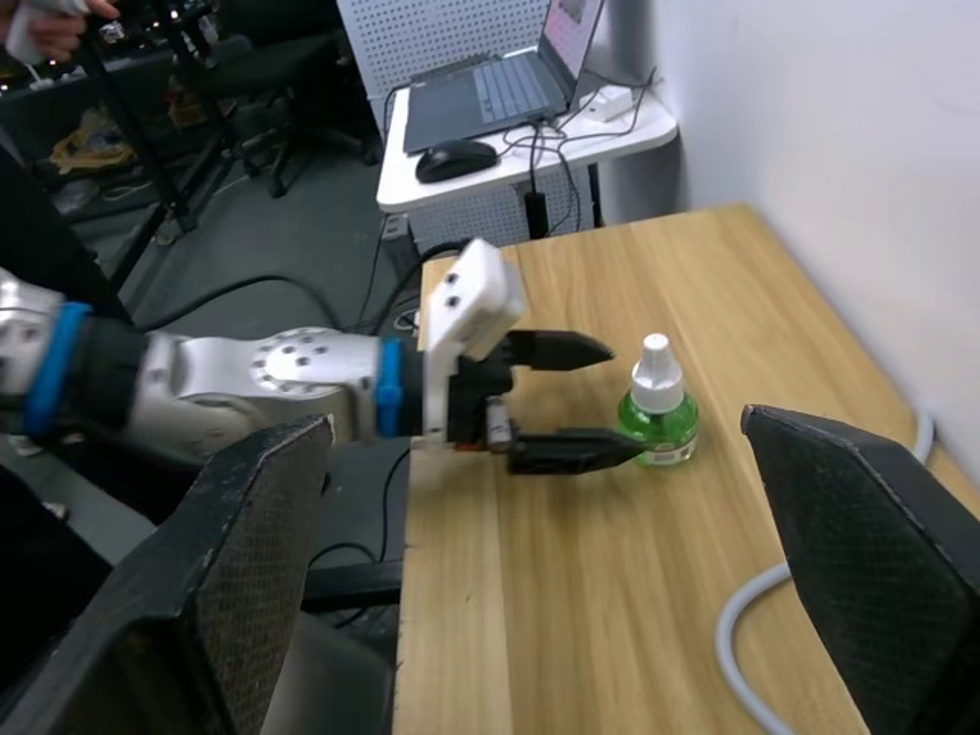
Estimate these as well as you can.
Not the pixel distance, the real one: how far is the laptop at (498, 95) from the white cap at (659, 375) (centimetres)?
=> About 73.1 centimetres, straight-line.
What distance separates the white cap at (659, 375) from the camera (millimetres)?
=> Around 310 millimetres.
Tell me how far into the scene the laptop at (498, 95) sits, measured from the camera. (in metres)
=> The laptop at (498, 95) sits about 0.903 metres away.
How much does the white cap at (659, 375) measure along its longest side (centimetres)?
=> 4.3 centimetres.
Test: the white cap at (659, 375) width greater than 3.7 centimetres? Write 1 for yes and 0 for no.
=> 0
